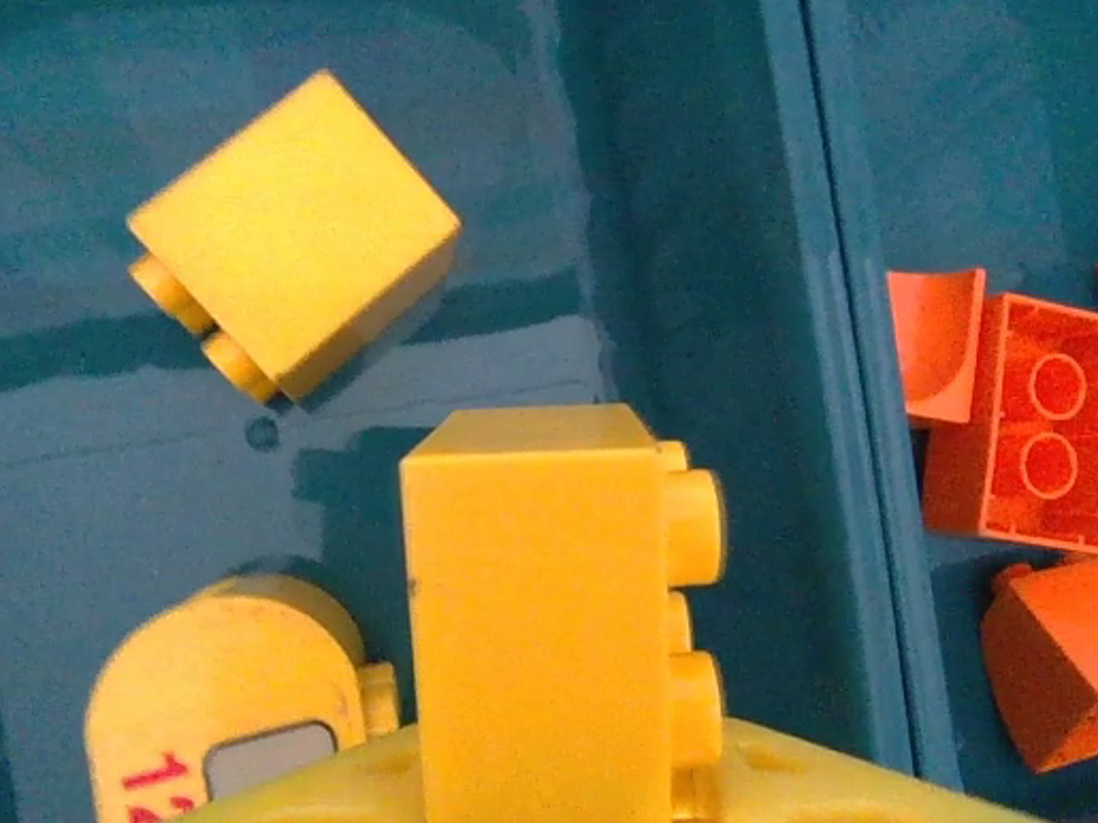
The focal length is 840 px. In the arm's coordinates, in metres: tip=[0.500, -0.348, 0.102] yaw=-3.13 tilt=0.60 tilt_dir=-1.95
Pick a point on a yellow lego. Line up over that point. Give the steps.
Yellow lego: at (301, 235)
Spot straight below the gripper: (579, 763)
Offset right in the image ≈ -0.033 m
Offset up in the image ≈ 0.070 m
Image right, in the arm's axes = (cos(yaw), sin(yaw)) = (cos(-3.13), sin(-3.13)) = (-1.000, -0.012)
Image up, in the arm's axes = (-sin(yaw), cos(yaw)) = (0.012, -1.000)
Move = offset right × image right + offset up × image up = -0.033 × (-1.000, -0.012) + 0.070 × (0.012, -1.000) = (0.034, -0.070) m
Goal = tip + move = (0.500, -0.348) + (0.034, -0.070) = (0.534, -0.418) m
Distance to move = √(0.034² + (-0.070)²) = 0.078 m
Lined up to begin with (within 0.02 m)? 0.078 ≥ 0.02, so no
